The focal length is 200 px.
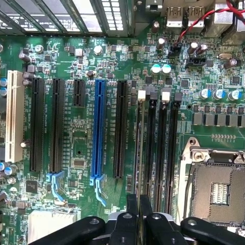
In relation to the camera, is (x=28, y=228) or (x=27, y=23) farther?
(x=28, y=228)

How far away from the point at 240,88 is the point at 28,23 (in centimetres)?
20.0

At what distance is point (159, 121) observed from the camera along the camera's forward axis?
0.621ft

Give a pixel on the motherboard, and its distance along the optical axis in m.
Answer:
(78, 136), 0.198 m

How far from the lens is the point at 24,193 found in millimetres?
202

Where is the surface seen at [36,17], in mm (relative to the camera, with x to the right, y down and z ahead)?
(-72, -87, 166)

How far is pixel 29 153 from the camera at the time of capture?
0.201 m

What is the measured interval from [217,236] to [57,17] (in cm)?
18.1

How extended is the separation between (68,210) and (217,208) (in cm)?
14.5

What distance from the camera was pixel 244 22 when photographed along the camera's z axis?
0.498 feet

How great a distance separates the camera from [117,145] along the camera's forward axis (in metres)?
0.190

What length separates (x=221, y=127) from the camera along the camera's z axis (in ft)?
0.614

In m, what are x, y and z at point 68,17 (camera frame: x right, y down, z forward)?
(-0.045, -0.086, 0.164)

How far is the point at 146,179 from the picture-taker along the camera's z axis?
0.628 ft

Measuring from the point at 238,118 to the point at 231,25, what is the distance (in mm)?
79

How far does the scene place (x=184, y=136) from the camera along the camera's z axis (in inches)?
7.48
